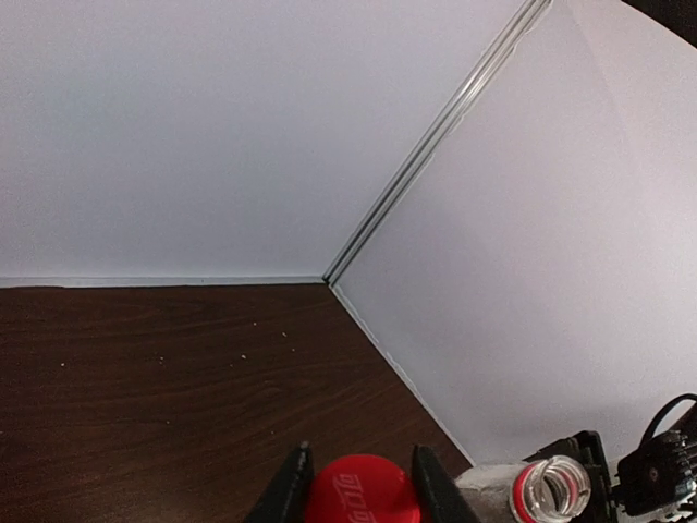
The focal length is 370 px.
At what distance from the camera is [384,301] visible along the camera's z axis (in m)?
0.857

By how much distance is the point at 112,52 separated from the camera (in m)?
0.295

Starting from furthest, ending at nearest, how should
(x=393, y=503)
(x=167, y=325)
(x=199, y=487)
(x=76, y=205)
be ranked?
(x=167, y=325) → (x=76, y=205) → (x=199, y=487) → (x=393, y=503)

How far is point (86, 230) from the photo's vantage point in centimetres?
41.8

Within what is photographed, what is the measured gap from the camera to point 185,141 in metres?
0.442

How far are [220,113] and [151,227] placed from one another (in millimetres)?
201

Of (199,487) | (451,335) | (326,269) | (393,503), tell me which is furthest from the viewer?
(326,269)

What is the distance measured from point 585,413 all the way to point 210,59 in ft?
2.766

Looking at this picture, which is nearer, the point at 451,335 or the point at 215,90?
the point at 215,90

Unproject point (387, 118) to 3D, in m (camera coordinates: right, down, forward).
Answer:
(0.056, -0.298, 0.662)

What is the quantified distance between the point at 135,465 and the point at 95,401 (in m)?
0.093

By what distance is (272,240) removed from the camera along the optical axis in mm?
707

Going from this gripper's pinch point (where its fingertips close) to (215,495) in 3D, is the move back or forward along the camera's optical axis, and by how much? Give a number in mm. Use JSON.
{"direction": "forward", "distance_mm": 257}

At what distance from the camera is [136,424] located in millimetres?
358

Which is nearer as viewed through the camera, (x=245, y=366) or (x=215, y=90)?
(x=215, y=90)

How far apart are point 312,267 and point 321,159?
0.302 m

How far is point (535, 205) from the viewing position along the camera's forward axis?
0.652m

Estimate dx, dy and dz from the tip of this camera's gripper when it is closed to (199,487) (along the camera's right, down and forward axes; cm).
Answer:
(-18.4, 19.5, 25.3)

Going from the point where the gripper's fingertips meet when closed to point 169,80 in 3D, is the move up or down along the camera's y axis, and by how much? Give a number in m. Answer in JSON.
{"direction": "up", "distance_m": 0.289}

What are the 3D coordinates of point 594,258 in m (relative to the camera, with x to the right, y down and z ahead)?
(0.437, -0.026, 0.582)

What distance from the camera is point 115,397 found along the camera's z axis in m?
0.364

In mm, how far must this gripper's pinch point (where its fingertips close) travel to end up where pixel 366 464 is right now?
14

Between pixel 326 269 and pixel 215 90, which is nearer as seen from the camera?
pixel 215 90

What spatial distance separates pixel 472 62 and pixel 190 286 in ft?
2.399

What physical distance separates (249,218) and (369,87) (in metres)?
0.312

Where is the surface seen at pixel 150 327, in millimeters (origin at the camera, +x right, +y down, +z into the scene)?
(-306, 81, 479)

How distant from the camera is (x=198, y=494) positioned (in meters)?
0.339
